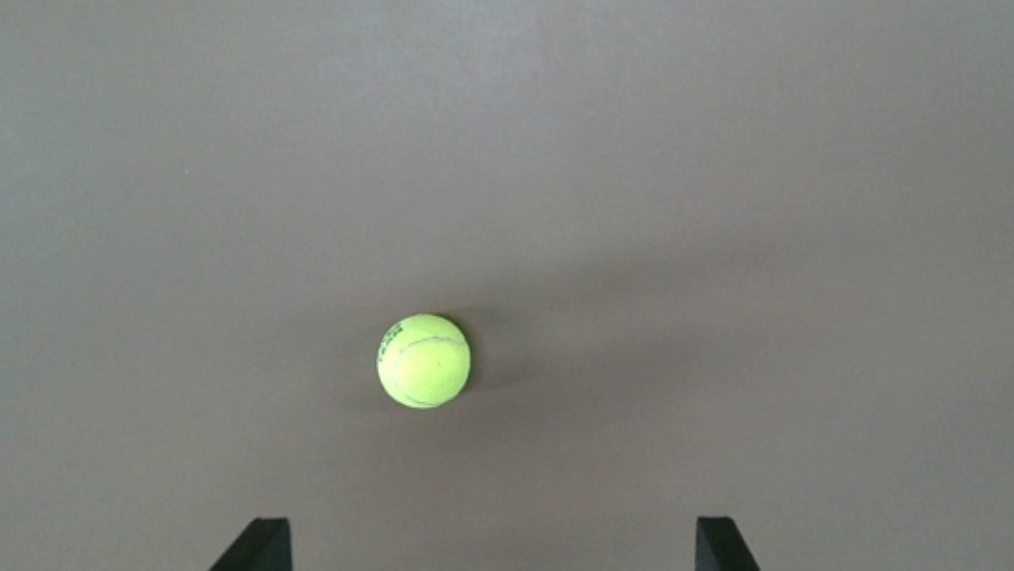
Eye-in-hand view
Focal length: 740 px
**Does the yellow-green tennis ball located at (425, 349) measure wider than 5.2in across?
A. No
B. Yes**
A

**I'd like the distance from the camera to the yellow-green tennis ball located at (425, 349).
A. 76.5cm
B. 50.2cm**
B

